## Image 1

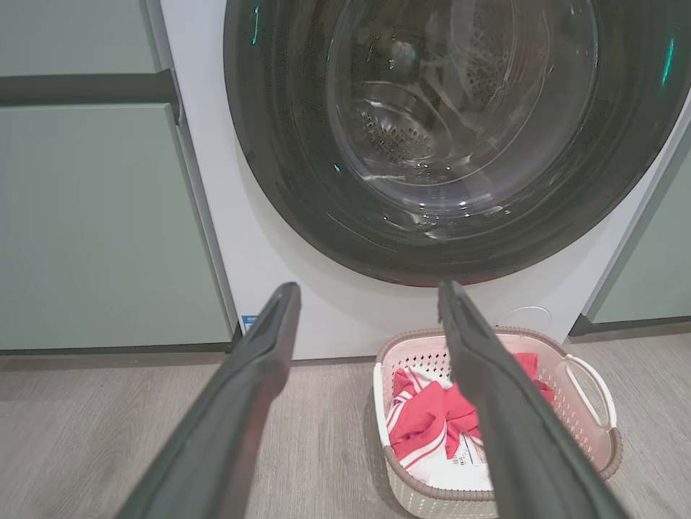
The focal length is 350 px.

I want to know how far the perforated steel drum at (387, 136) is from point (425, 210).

My estimate is 11.7 centimetres.

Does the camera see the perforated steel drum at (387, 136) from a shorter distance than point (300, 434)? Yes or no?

yes

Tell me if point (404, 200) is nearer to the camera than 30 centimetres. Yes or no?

no

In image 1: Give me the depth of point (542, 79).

Close to 39.4 centimetres.

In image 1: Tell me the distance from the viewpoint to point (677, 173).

The camera is 45.2 centimetres from point (677, 173).

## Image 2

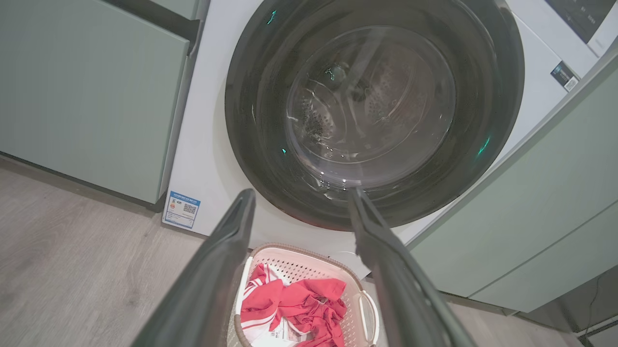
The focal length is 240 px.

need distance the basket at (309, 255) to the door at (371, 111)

Estimated: 37.5 centimetres.

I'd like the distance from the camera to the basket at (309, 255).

Close to 59.3 centimetres.

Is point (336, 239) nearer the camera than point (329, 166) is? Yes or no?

no

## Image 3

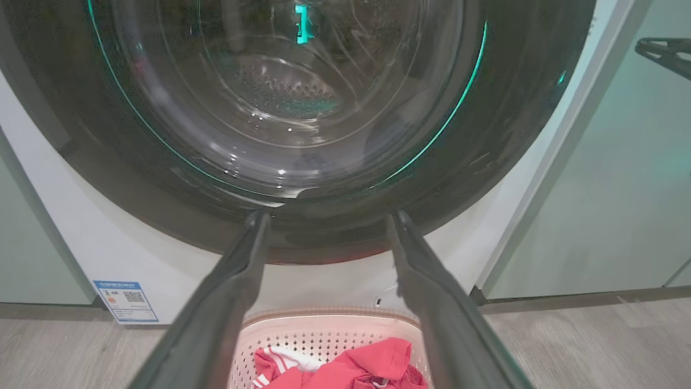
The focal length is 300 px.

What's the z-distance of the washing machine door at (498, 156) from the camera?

About 30.4 centimetres.

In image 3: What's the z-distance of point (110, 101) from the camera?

Around 27.1 centimetres.

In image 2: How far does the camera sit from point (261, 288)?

53.2 centimetres, roughly.

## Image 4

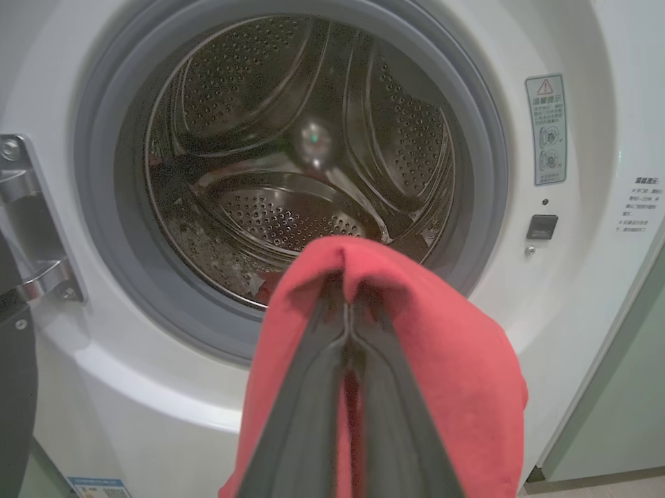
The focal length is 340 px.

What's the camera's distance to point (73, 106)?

That's 23.6 centimetres.

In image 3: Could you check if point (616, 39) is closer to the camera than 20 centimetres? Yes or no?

no

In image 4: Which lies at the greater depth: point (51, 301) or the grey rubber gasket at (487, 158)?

Point (51, 301) lies farther out.

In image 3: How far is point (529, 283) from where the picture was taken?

54.3 centimetres, roughly.

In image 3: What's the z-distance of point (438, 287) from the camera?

Looks like 7.9 centimetres.

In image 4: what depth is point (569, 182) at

It's roughly 25.9 centimetres from the lens.

